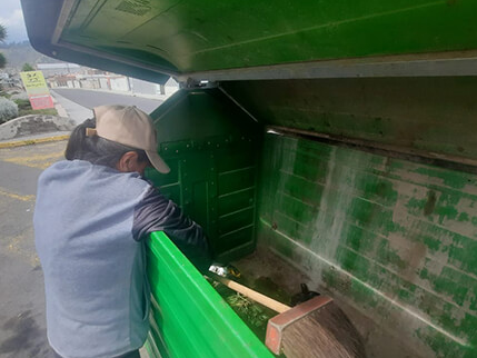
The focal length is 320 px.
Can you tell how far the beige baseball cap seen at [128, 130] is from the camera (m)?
Close to 0.872 metres.
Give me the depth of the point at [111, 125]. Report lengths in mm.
Approximately 871 millimetres.
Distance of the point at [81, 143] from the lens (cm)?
88.3 centimetres, roughly.
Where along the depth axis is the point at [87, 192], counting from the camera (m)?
Close to 0.803 metres.
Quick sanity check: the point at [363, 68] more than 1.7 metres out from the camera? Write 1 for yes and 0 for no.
0
